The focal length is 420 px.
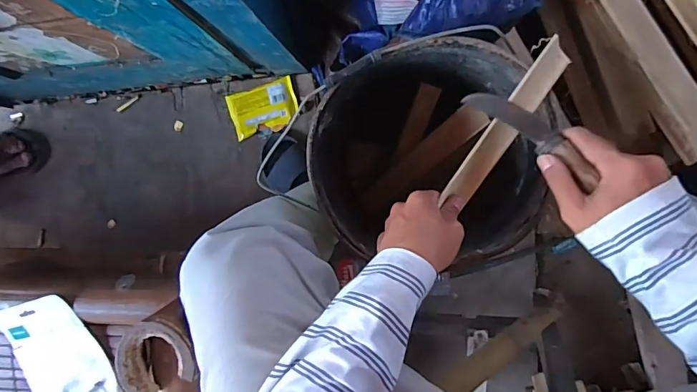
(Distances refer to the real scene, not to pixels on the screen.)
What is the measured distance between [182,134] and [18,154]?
372 millimetres

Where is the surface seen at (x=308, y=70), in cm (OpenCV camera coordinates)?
(-8.3, -25.8, 86.9)

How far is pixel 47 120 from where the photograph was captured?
0.96 m

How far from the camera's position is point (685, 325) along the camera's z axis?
326mm

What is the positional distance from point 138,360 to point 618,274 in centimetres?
46.0

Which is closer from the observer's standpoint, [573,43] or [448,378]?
[448,378]

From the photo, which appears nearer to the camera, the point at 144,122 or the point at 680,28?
the point at 680,28

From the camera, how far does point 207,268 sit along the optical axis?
0.41 meters

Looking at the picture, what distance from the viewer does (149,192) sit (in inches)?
36.88

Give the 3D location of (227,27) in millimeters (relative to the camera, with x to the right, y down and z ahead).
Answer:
(-178, -248, 623)

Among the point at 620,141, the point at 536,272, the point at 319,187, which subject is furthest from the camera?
the point at 536,272

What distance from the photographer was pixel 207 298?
0.40 meters

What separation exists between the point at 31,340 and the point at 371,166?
596 mm

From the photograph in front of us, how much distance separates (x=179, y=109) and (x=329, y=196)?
20.16 inches

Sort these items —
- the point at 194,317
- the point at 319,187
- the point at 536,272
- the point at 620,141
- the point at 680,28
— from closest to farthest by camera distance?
the point at 194,317, the point at 319,187, the point at 680,28, the point at 620,141, the point at 536,272

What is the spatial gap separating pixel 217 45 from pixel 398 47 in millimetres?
347

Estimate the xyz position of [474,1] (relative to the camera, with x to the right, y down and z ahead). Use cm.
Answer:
(15.8, -24.5, 53.2)

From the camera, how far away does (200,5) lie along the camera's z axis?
53.4cm

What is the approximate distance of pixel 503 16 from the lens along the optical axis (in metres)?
0.55

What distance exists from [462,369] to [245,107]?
0.65 metres

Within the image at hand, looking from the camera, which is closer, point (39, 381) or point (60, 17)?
point (60, 17)

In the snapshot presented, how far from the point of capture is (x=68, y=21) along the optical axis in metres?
0.59

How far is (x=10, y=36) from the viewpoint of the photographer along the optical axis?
61.6 cm
